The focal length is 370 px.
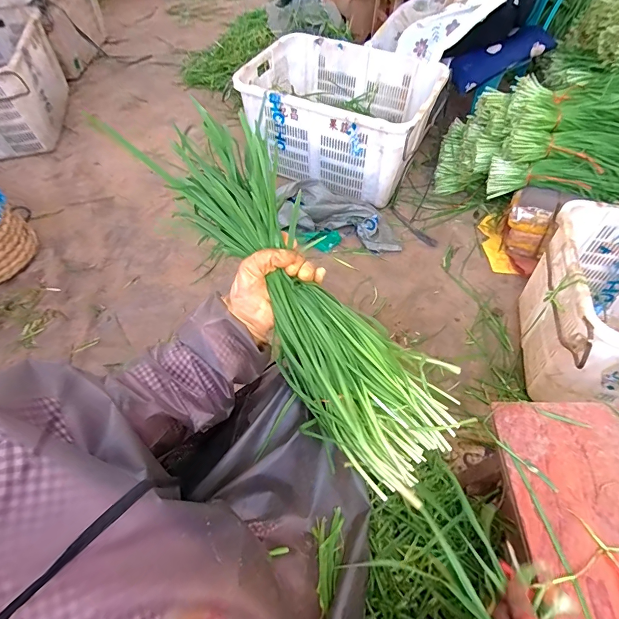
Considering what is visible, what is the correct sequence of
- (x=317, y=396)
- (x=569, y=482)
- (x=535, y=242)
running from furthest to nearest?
(x=535, y=242), (x=569, y=482), (x=317, y=396)

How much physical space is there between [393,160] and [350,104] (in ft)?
1.66

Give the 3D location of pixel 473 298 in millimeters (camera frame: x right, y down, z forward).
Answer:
(551, -39, 1236)

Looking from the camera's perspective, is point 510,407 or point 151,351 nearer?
point 151,351

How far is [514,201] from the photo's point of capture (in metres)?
1.28

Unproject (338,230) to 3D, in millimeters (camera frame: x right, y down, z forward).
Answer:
(107, -292, 1363)

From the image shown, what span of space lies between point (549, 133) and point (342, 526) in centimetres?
131.9

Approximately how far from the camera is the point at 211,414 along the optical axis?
0.42 metres

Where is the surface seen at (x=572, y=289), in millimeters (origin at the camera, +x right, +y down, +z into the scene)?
(575, -44, 803)

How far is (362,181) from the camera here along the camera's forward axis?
1.37 metres

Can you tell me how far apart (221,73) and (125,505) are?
7.234 feet

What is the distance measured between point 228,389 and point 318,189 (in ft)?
3.41

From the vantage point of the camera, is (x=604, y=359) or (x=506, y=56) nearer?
(x=604, y=359)

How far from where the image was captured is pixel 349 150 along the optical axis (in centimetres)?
126.4

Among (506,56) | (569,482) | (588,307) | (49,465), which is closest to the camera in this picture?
(49,465)

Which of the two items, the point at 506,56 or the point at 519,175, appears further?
the point at 506,56

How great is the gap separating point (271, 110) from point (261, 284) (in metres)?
1.09

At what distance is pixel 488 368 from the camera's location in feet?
3.54

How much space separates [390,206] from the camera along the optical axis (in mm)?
1467

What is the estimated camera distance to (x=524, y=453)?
561mm

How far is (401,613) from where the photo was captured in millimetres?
612

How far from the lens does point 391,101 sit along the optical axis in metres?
1.51

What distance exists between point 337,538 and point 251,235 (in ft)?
1.26
